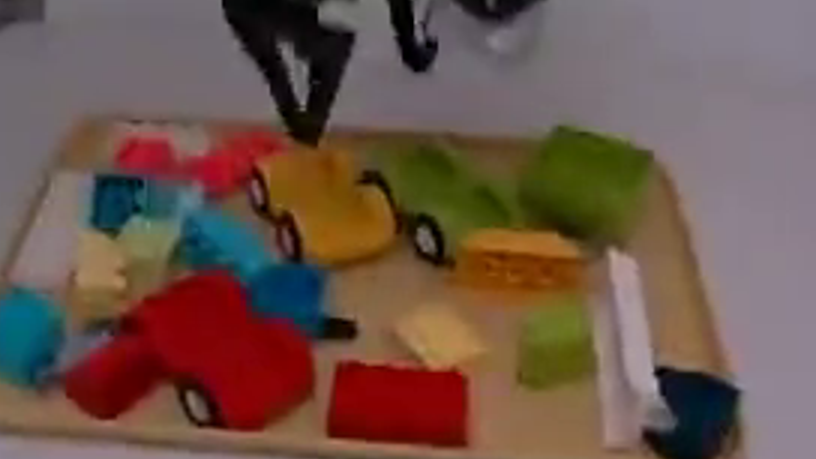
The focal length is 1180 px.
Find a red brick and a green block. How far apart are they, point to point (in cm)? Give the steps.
Red brick: at (400, 403), depth ≈ 54.2 cm
Green block: at (586, 184), depth ≈ 66.1 cm
Offset in the image plane ≈ 14.5 cm
Depth offset = 66.1 - 54.2 = 11.9 cm
Total distance = √(offset in the image plane² + depth offset²) = √(14.5² + 11.9²) = 18.8 cm
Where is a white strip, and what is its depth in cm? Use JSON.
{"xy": [634, 349], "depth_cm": 55.0}
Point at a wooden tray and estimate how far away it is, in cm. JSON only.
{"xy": [277, 439], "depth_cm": 53.9}
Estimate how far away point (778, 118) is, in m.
0.814
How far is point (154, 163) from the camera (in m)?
0.707
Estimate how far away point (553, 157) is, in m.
0.678
